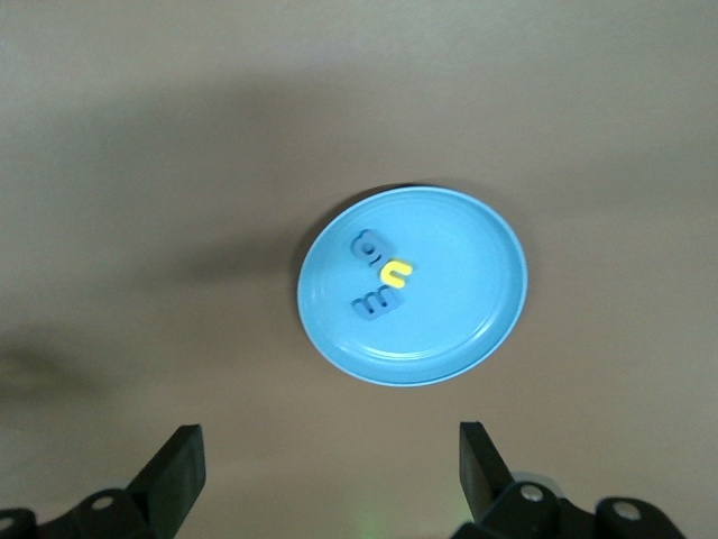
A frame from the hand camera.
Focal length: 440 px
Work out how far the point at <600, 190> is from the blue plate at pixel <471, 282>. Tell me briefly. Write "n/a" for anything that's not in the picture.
About 0.131 m, straight-line.
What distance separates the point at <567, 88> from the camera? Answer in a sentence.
I'd say 0.325 m.
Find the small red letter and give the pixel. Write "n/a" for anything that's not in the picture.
n/a
